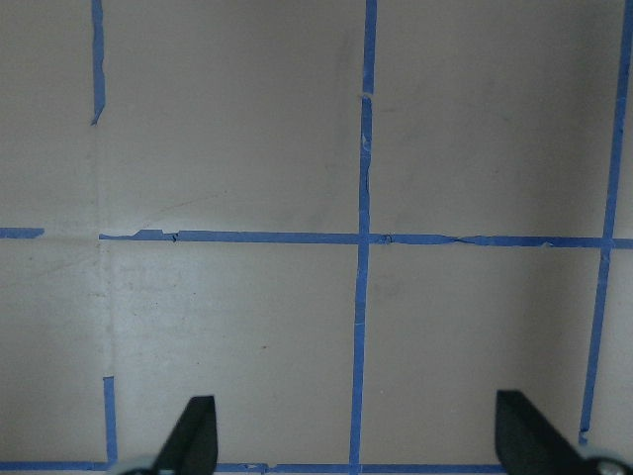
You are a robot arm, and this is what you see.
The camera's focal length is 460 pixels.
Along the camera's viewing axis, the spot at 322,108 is 42.1 cm out.
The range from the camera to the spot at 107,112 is 41.8 cm.
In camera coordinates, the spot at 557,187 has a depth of 43.7 cm.
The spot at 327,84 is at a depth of 41.9 cm.
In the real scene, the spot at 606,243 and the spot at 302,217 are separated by 29.7 cm, point to point.
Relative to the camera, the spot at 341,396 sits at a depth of 46.2 cm.
